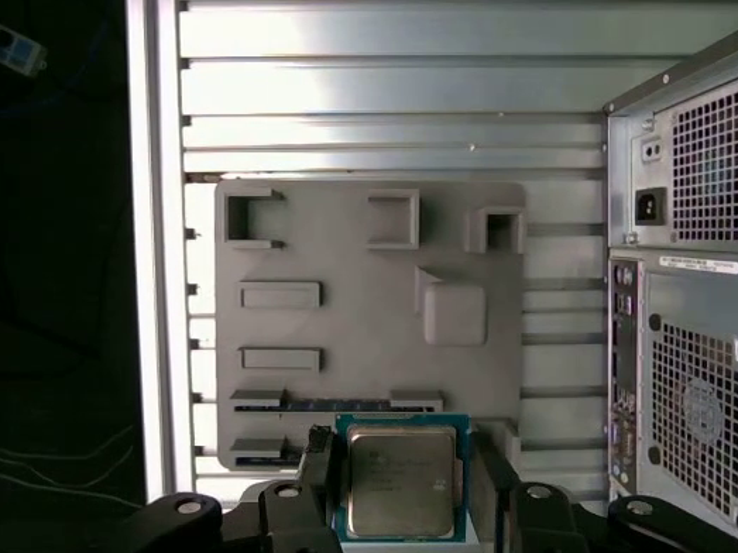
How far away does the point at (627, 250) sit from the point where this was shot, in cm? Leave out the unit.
36.3
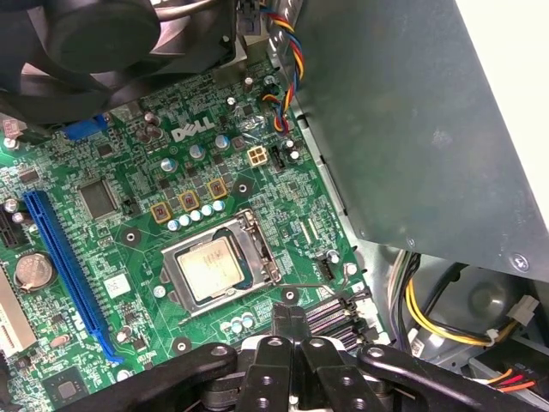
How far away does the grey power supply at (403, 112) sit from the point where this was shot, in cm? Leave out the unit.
12.1
